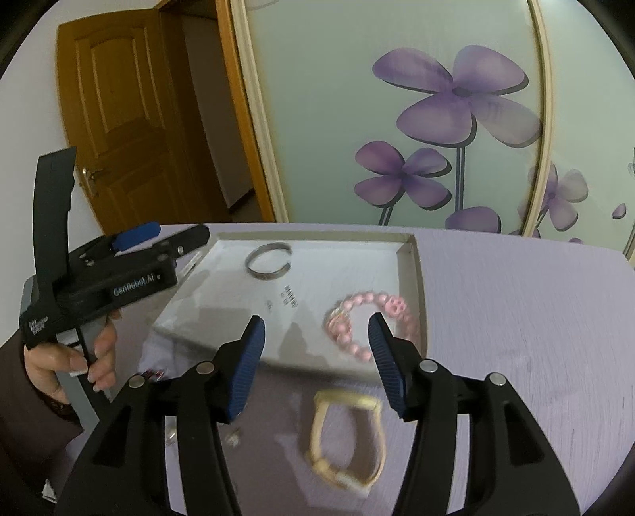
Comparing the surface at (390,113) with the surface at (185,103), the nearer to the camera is the surface at (390,113).
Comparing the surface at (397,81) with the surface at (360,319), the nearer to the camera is the surface at (360,319).
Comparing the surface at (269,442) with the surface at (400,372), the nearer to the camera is the surface at (400,372).
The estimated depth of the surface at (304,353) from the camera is 21.3 centimeters.
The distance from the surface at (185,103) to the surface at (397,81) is 156.8 centimeters.
